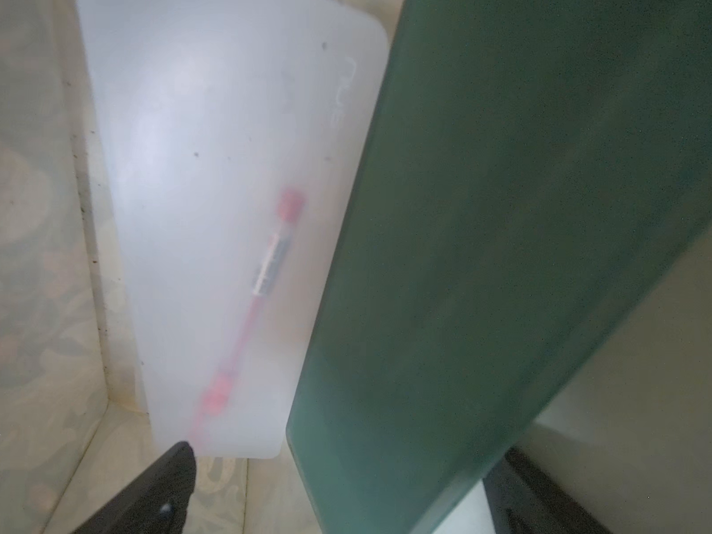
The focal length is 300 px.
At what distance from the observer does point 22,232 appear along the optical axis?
111 millimetres

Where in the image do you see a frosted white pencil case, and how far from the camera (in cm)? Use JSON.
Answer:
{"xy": [224, 208], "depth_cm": 10.1}

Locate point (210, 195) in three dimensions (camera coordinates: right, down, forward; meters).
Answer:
(-0.049, -0.022, 0.099)

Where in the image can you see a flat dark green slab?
[503,254]

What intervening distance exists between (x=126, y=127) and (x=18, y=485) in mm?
156

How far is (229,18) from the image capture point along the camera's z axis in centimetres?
8.0

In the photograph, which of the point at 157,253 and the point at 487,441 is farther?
the point at 157,253

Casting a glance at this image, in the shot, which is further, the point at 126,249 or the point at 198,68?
the point at 126,249

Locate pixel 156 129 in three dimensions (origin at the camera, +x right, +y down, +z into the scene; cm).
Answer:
(-6.1, -3.9, 9.0)

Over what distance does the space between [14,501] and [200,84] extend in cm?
18.2

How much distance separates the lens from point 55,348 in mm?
134

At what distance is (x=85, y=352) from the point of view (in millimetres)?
150

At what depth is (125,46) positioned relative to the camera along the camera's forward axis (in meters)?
0.08

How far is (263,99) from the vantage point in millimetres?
89

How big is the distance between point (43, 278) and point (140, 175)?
3.09 inches

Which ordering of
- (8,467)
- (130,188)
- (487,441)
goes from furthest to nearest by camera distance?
(8,467) → (130,188) → (487,441)

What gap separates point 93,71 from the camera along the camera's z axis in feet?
0.27

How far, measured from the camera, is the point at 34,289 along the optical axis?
12.0 centimetres
